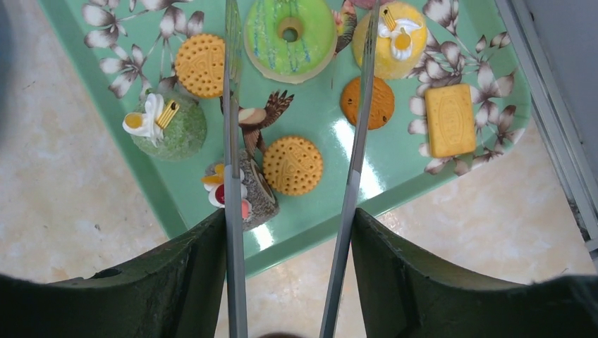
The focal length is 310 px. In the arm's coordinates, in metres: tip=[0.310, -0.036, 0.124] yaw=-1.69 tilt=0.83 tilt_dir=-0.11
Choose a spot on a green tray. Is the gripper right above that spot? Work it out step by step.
Green tray: at (321, 134)
Spot straight below the gripper: (294, 191)
Offset right in the image: about 0.022 m
Offset up in the image: about 0.047 m
Image right, in the arm's axes = (cos(yaw), sin(yaw)) = (cos(-1.69), sin(-1.69)) = (-0.119, -0.993)
Image up, in the arm's axes = (-sin(yaw), cos(yaw)) = (0.993, -0.119)
Move = offset right * image right + offset up * image up = 0.022 * (-0.119, -0.993) + 0.047 * (0.993, -0.119) = (0.044, -0.027) m
New position = tip + move = (0.310, -0.036) + (0.044, -0.027) = (0.354, -0.063) m
Distance to move = sqrt(0.044^2 + (-0.027)^2) = 0.052 m
Lined up (within 0.02 m)? 0.052 >= 0.02, so no
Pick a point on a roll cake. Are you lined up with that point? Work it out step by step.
Roll cake: at (255, 193)
Spot straight below the gripper: (294, 191)
Offset right in the image: about -0.027 m
Offset up in the image: about 0.003 m
Image right, in the arm's axes = (cos(yaw), sin(yaw)) = (cos(-1.69), sin(-1.69)) = (-0.119, -0.993)
Image up, in the arm's axes = (-sin(yaw), cos(yaw)) = (0.993, -0.119)
Move = offset right * image right + offset up * image up = -0.027 * (-0.119, -0.993) + 0.003 * (0.993, -0.119) = (0.006, 0.026) m
New position = tip + move = (0.310, -0.036) + (0.006, 0.026) = (0.316, -0.010) m
Distance to move = sqrt(0.006^2 + 0.026^2) = 0.027 m
Lined up (within 0.02 m)? 0.027 >= 0.02, so no
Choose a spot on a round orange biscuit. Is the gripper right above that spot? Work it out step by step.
Round orange biscuit: at (293, 165)
Spot straight below the gripper: (294, 191)
Offset right in the image: about -0.002 m
Offset up in the image: about 0.021 m
Image right, in the arm's axes = (cos(yaw), sin(yaw)) = (cos(-1.69), sin(-1.69)) = (-0.119, -0.993)
Image up, in the arm's axes = (-sin(yaw), cos(yaw)) = (0.993, -0.119)
Move = offset right * image right + offset up * image up = -0.002 * (-0.119, -0.993) + 0.021 * (0.993, -0.119) = (0.021, -0.001) m
New position = tip + move = (0.310, -0.036) + (0.021, -0.001) = (0.331, -0.037) m
Distance to move = sqrt(0.021^2 + (-0.001)^2) = 0.021 m
Lined up (within 0.02 m)? 0.021 >= 0.02, so no
